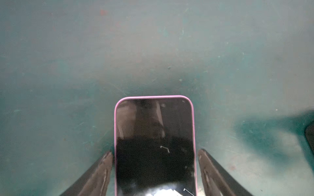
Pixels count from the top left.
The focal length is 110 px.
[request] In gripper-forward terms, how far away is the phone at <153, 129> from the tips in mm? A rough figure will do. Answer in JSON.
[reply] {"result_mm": 17}
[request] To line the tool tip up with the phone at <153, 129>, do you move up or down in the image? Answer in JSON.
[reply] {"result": "up"}
